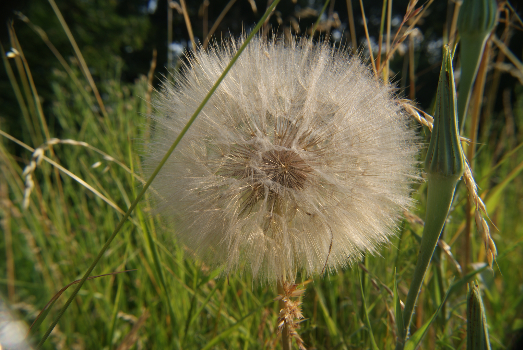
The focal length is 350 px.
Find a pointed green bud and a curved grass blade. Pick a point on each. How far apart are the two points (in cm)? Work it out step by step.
Pointed green bud: pixel (445, 128), depth: about 10.2 cm
Curved grass blade: pixel (56, 297), depth: about 11.2 cm
Gap across the image: about 13.1 cm
Depth gap = 11.2 - 10.2 = 1.0 cm
Total distance = sqrt(gap across the image^2 + depth gap^2) = sqrt(13.1^2 + 1.0^2) = 13.1 cm
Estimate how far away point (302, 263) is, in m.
0.14
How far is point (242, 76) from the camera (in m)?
0.15
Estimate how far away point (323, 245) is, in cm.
13.7
